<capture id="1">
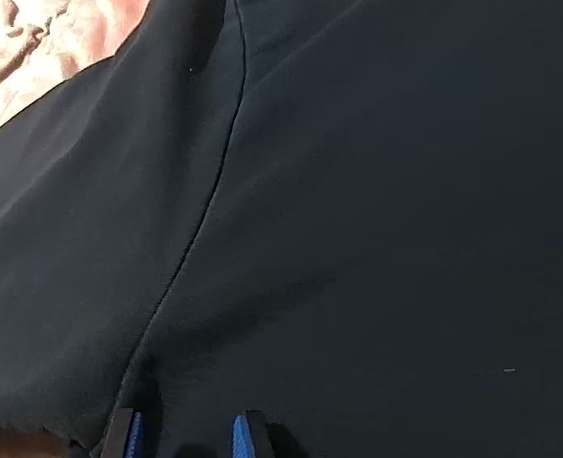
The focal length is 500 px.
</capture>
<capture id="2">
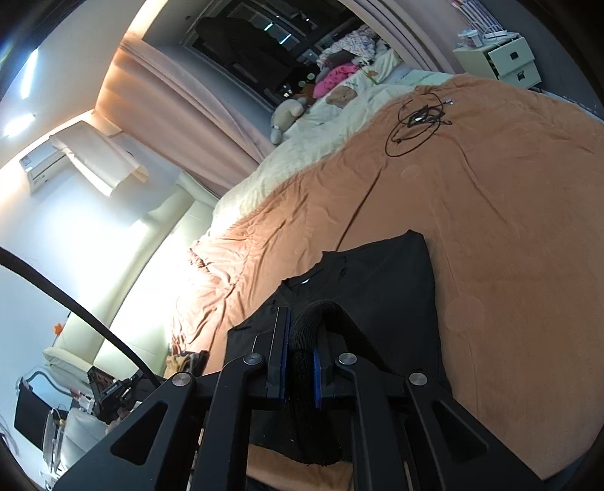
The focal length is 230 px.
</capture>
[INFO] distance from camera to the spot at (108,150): 1215mm
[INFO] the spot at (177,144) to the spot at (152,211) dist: 550mm
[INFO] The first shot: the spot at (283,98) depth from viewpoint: 178mm
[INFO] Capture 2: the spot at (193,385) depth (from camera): 67mm
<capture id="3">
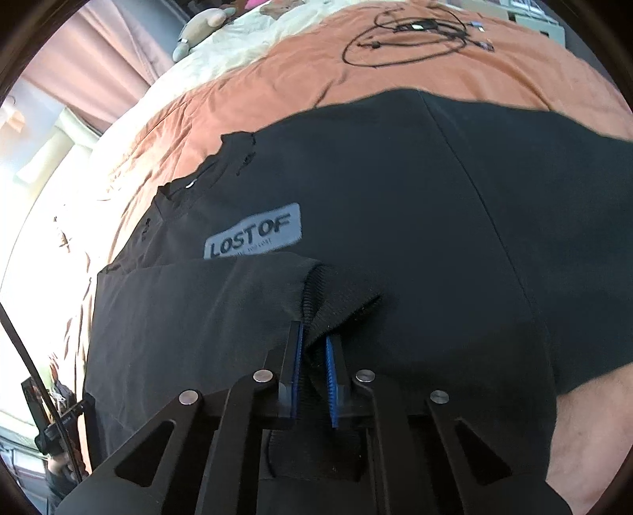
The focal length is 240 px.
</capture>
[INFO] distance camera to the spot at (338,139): 207mm
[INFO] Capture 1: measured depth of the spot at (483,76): 155mm
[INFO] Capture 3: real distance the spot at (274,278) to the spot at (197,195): 196mm
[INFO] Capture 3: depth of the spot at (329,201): 184mm
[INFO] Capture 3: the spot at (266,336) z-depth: 157mm
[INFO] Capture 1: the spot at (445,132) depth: 152mm
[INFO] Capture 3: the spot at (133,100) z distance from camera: 813mm
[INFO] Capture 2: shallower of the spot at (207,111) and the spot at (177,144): the spot at (207,111)
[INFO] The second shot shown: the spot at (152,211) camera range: 1503mm
